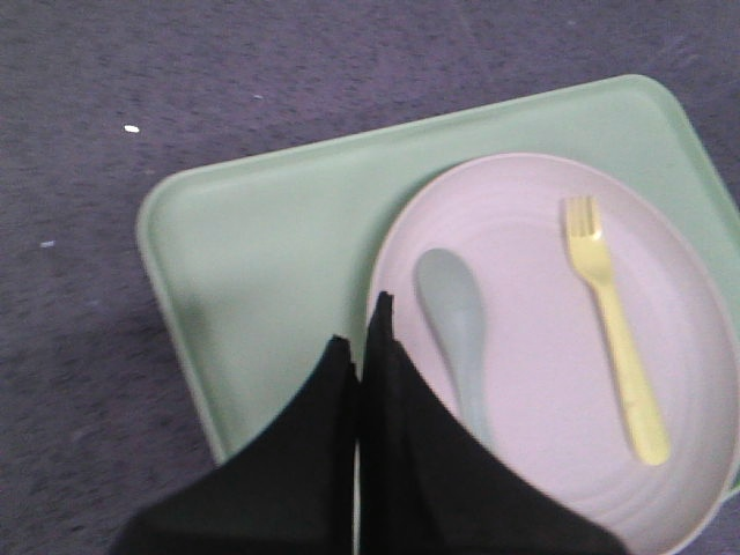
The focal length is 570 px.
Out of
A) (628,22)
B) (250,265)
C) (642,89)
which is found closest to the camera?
(250,265)

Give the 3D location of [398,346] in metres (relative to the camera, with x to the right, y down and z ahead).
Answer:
(0.005, 0.019, 0.111)

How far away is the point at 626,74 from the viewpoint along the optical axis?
16.52 inches

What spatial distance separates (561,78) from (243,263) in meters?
0.26

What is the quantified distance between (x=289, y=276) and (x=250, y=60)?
0.434 ft

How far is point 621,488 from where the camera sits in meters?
0.32

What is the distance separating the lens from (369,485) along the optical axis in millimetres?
96

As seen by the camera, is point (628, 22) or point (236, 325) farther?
point (628, 22)

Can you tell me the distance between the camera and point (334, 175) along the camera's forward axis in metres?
0.32

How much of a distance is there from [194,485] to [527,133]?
34.7 cm

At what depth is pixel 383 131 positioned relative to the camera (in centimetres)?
33.0

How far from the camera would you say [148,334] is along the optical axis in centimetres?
27.2

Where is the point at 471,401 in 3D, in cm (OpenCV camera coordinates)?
(5.3, 7.9, 29.9)

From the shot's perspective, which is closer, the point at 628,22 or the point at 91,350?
the point at 91,350

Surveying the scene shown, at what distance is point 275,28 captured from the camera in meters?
0.34

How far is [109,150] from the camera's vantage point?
0.29 metres

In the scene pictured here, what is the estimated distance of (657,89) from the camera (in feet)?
1.34

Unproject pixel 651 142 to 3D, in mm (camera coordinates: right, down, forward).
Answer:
(198, -77, 403)

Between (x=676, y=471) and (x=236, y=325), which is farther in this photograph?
(x=676, y=471)

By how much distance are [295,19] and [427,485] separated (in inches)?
13.15

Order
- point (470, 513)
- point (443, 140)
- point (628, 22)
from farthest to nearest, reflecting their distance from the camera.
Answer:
point (628, 22) → point (443, 140) → point (470, 513)

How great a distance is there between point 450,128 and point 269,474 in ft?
1.01

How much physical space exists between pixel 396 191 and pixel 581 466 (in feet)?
0.60
